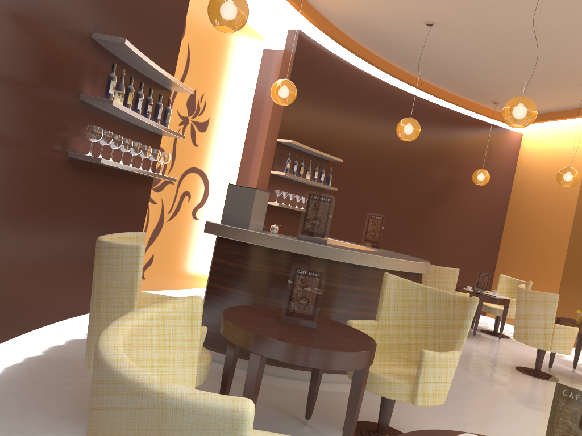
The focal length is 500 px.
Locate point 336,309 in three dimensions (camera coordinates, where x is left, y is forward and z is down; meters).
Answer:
(-0.37, 4.05, 0.74)

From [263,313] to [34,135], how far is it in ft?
5.89

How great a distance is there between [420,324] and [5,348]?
2833mm

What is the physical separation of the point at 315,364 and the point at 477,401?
271 centimetres

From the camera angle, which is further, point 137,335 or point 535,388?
point 535,388

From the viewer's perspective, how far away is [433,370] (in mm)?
2872

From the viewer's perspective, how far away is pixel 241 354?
13.1 feet

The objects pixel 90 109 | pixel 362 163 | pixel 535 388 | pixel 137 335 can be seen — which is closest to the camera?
pixel 137 335

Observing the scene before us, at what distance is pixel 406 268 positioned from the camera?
4.34 m

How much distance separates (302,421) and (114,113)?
8.95 ft

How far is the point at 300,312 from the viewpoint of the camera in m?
2.84

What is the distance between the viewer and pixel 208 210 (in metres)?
7.08

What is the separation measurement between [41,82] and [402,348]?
2904 millimetres

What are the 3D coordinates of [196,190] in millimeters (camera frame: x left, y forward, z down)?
(1270, 6763, -370)

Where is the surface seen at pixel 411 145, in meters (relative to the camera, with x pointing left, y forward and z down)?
(-2.13, 8.93, -1.29)

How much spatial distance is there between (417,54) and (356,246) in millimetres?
3360

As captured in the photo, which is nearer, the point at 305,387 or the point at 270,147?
the point at 305,387

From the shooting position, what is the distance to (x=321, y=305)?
4011 millimetres

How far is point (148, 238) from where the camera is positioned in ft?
20.1

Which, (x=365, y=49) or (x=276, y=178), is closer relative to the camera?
(x=276, y=178)

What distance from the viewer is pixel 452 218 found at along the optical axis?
953 centimetres

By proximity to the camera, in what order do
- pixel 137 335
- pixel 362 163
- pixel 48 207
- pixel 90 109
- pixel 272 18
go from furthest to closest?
1. pixel 362 163
2. pixel 272 18
3. pixel 90 109
4. pixel 48 207
5. pixel 137 335

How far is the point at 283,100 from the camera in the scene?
5.62 m
